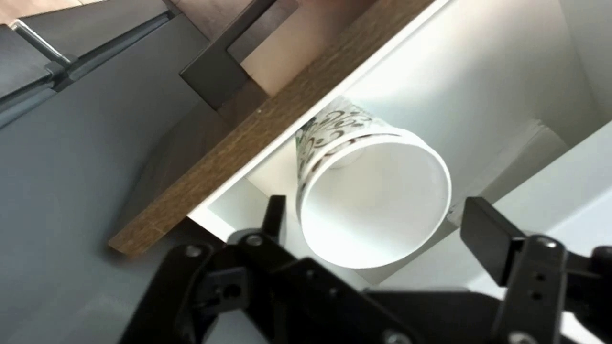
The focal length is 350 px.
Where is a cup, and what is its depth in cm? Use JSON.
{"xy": [373, 199], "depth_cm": 24.2}
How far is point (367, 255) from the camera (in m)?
0.21
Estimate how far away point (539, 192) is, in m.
0.22
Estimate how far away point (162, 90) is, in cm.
45.8
